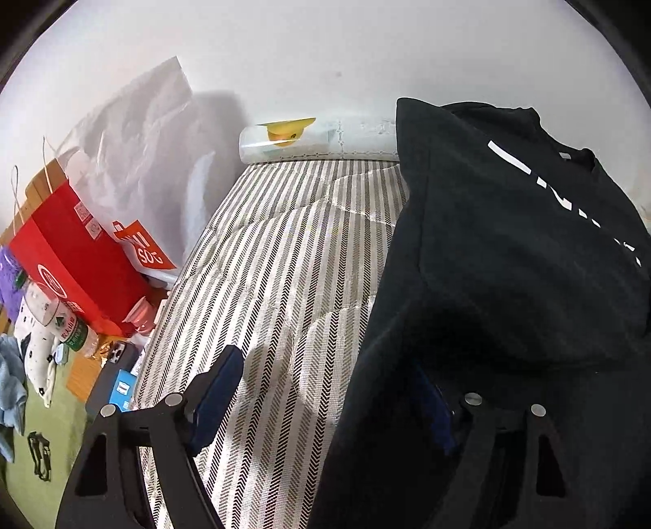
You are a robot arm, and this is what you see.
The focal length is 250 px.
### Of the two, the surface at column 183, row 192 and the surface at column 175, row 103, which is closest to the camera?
The surface at column 175, row 103

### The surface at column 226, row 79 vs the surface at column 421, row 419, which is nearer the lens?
The surface at column 421, row 419

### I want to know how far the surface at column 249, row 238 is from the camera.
7.3 in

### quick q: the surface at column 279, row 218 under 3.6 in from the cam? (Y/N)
N

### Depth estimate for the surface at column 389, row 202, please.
7.8 in

